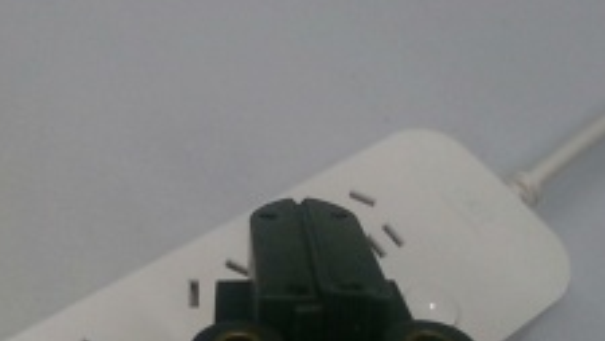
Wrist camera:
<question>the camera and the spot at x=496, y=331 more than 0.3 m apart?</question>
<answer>no</answer>
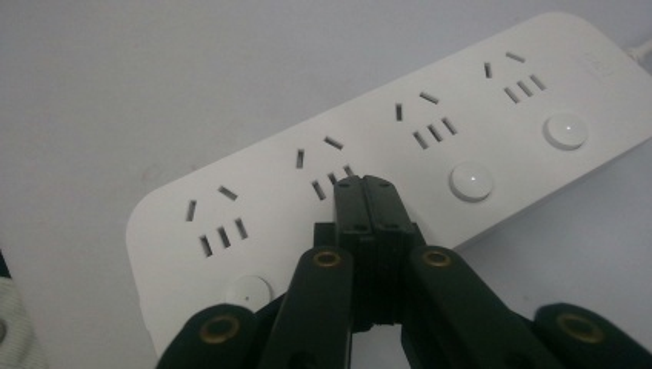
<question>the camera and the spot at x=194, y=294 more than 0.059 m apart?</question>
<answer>yes</answer>
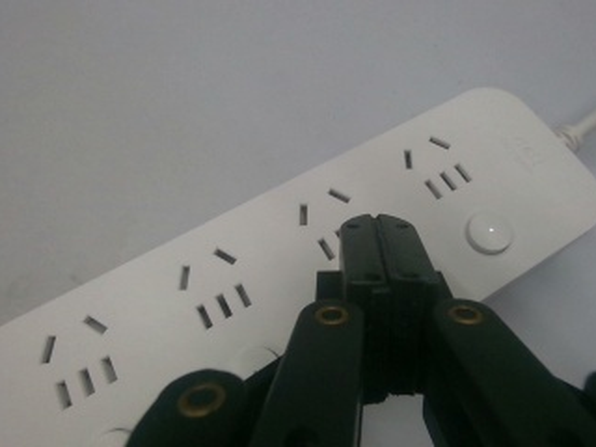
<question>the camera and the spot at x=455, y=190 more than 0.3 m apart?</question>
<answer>no</answer>
